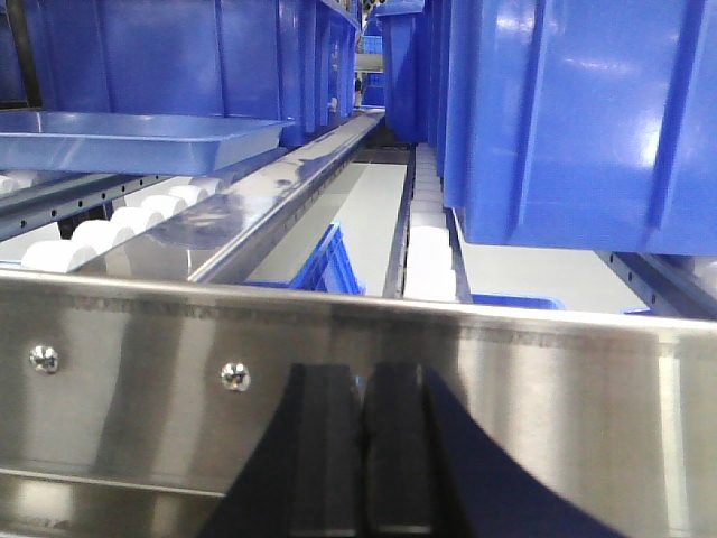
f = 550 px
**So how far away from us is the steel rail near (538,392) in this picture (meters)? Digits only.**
0.171

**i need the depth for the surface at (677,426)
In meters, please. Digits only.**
0.170

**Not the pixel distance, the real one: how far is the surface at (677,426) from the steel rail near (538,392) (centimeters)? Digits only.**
4.3

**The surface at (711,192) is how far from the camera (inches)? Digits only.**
10.3

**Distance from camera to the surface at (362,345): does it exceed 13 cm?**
yes

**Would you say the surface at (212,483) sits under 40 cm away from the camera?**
yes

